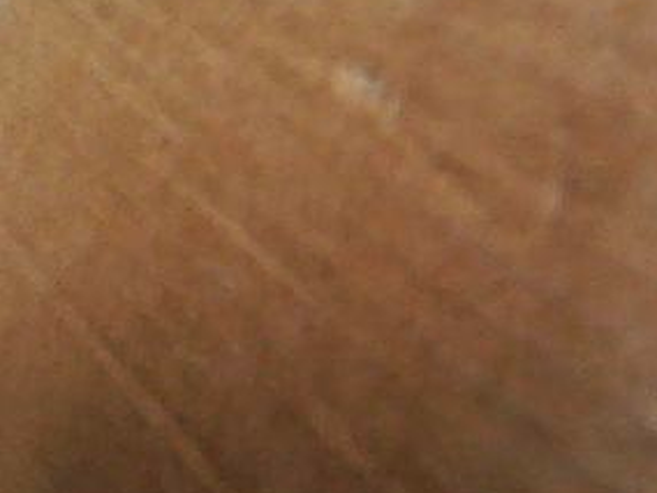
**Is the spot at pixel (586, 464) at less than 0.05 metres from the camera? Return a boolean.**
false

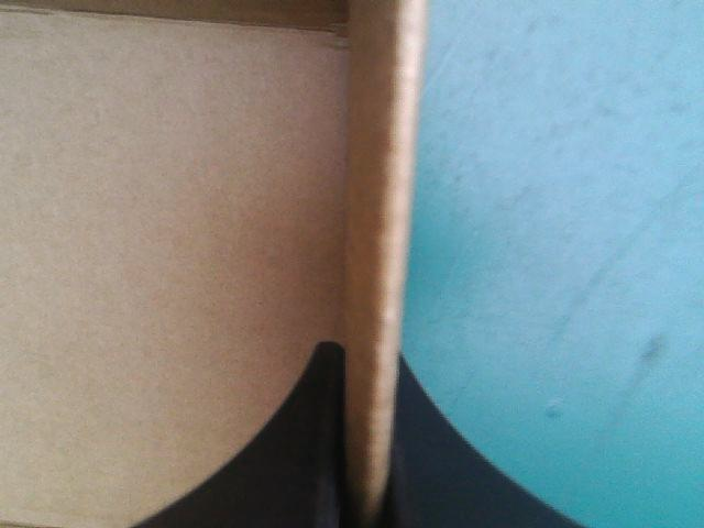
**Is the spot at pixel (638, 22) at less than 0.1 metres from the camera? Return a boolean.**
false

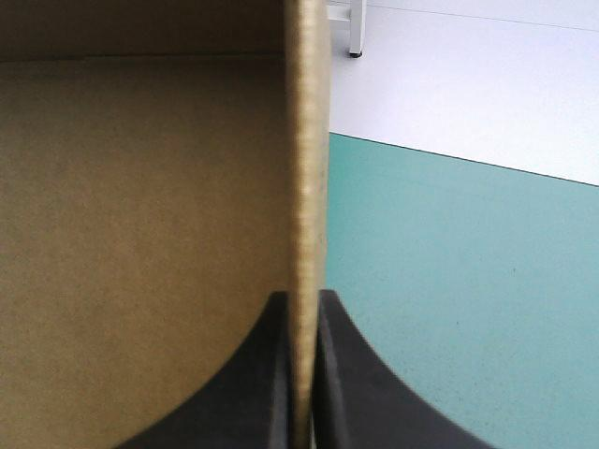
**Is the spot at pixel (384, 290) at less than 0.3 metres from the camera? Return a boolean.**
false

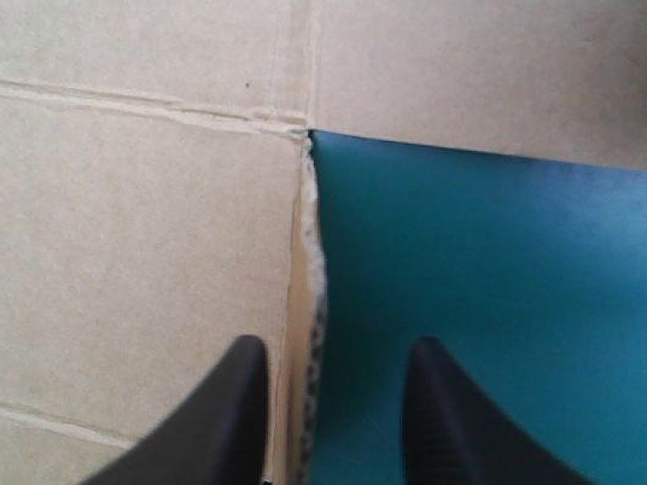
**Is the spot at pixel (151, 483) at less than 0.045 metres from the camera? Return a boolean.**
false

